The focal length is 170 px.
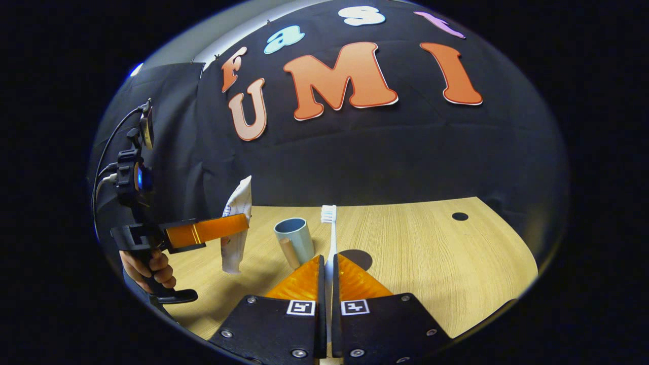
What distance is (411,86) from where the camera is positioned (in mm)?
315

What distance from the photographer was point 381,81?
1.108 feet

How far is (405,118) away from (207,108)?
3.006 feet

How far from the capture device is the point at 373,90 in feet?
1.18

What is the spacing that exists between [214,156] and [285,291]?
860mm

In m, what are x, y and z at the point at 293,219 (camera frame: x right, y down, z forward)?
(-0.074, 0.086, 0.364)

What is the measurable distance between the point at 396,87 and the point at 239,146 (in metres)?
0.66

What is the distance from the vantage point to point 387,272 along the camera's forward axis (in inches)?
9.89

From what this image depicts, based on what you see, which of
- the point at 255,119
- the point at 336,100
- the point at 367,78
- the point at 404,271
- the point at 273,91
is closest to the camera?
the point at 404,271

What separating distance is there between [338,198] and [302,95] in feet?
1.40

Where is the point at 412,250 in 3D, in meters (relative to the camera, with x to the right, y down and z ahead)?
(0.187, 0.154, 0.290)

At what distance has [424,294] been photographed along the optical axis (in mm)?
168

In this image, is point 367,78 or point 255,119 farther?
point 255,119

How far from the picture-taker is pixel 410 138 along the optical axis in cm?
39.6

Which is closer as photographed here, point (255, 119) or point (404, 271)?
point (404, 271)

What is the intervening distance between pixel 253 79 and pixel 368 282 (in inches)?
29.71

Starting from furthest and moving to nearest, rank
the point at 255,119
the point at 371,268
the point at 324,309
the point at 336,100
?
the point at 255,119 > the point at 336,100 > the point at 371,268 > the point at 324,309

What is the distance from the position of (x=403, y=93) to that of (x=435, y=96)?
9.6cm

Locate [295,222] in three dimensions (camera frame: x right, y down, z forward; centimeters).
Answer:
(-7.1, 9.4, 36.4)

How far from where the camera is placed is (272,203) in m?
0.72

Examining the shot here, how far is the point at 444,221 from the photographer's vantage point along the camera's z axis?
1.143 ft

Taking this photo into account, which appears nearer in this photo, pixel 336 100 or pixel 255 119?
pixel 336 100

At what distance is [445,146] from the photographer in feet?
1.19
